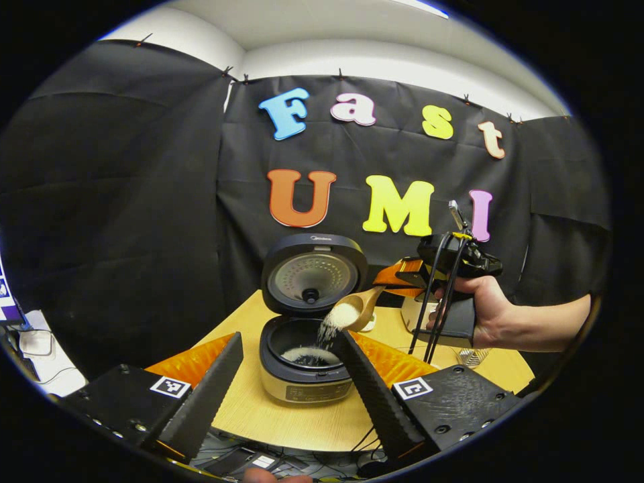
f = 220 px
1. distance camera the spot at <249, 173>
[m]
0.924 m
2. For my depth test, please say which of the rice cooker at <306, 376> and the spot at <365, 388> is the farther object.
the rice cooker at <306, 376>
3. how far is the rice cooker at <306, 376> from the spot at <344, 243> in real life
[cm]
28.5 cm
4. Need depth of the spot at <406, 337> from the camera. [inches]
24.8 in
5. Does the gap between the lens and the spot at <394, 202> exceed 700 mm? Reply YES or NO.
YES
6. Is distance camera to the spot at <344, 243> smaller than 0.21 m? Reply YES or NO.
NO
